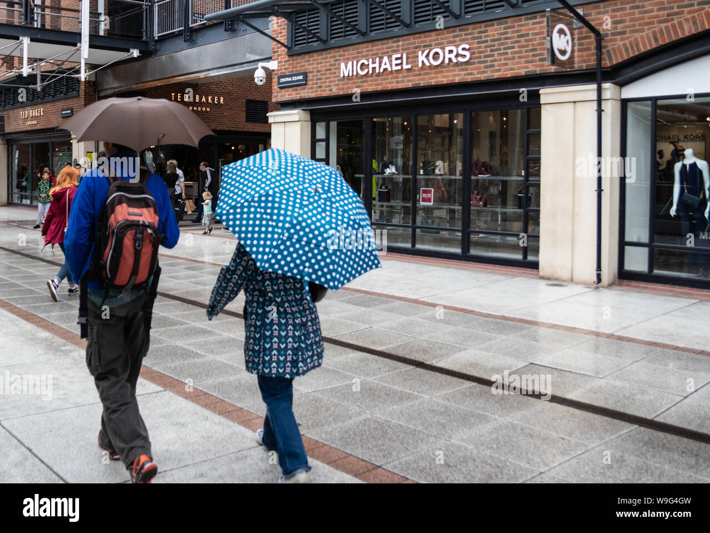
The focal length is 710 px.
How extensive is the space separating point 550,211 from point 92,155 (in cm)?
1757

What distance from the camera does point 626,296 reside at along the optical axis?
9.88 m

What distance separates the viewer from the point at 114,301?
12.5 feet

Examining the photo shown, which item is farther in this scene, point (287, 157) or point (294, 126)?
point (294, 126)

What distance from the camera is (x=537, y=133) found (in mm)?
11554

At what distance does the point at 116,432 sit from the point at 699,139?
9139mm

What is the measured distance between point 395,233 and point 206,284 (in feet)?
15.5

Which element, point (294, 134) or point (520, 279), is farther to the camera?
point (294, 134)

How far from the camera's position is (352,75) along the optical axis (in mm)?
14203

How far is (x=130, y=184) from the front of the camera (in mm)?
3867

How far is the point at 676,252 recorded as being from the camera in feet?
34.1

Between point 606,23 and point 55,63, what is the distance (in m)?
19.3

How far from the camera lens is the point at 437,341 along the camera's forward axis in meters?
7.31

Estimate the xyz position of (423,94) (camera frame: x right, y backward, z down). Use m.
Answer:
(1.27, -13.05, -3.17)

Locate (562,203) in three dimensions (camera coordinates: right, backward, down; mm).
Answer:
(3232, -10983, -975)

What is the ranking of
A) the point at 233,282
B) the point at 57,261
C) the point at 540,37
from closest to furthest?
the point at 233,282 → the point at 540,37 → the point at 57,261

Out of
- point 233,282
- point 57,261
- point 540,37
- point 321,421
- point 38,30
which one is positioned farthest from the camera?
point 38,30

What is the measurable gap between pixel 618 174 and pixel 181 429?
27.1ft

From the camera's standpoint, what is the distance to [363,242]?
3.59 metres

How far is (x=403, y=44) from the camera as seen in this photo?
518 inches

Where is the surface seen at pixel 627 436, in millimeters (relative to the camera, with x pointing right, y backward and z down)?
(1816, -4706, 1134)

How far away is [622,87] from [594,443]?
7.55m

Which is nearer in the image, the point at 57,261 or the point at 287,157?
the point at 287,157
